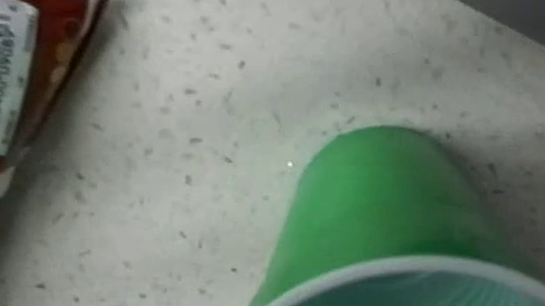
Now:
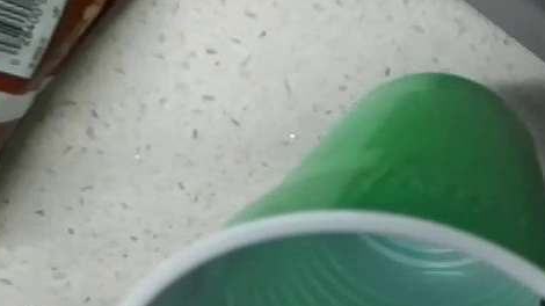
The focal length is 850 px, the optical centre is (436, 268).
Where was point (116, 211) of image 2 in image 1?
[119, 272]
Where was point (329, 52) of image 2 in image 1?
[314, 71]
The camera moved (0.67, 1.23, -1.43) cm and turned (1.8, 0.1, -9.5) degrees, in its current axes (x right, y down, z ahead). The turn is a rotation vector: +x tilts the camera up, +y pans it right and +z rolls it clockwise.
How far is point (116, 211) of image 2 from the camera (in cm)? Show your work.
In image 1: (119, 272)
Lens distortion: small
Without the rotation = (119, 272) rotated by (-1.8, -0.1, 9.5) degrees = (119, 246)
Disparity in y = 246 − 211 = 35 px
Pixels from centre = 246 − 268 = -22 px
Depth = (focal length × move down − pixels from centre × move ahead) / disparity = (850 × 1.23 − (-22) × (-1.43)) / 35 = (1045.5 − 31.46) / 35 = 1014.04 / 35 = 29.0 cm
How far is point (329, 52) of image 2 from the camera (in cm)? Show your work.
In image 1: (314, 71)
Lens distortion: small
Without the rotation = (314, 71) rotated by (-1.8, -0.1, 9.5) degrees = (345, 81)
Disparity in y = 81 − 52 = 29 px
Pixels from centre = 81 − 268 = -187 px
Depth = (focal length × move down − pixels from centre × move ahead) / disparity = (850 × 1.23 − (-187) × (-1.43)) / 29 = (1045.5 − 267.41) / 29 = 778.09 / 29 = 26.8 cm
